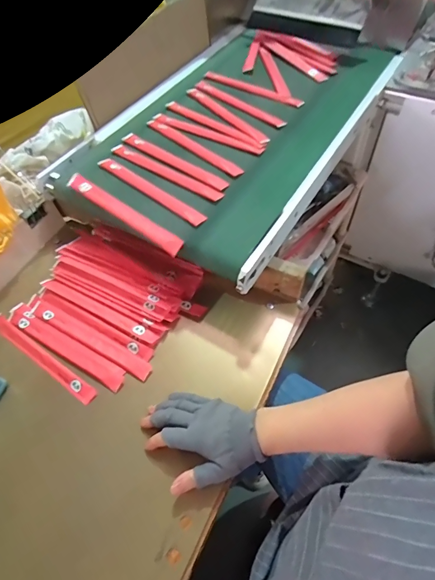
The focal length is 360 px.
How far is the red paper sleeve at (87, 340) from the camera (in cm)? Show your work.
Opposite edges: (34, 303), (149, 375)
Physical span ~ 21.5 cm
Span in pixels = sqrt((149 - 34)**2 + (375 - 303)**2) = 136 px
Distance = focal length * physical span / span in pixels = 360 * 21.5 / 136 = 56.9 cm
